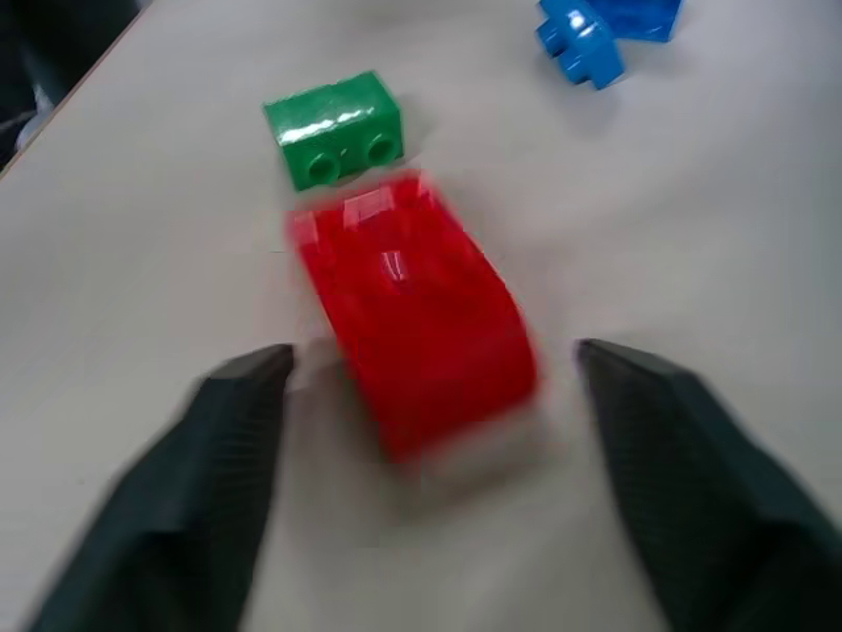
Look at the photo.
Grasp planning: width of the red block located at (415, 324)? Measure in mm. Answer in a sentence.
The red block located at (415, 324) is roughly 31 millimeters across.
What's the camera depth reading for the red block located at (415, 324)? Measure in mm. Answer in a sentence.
The depth at the red block located at (415, 324) is 90 millimeters.
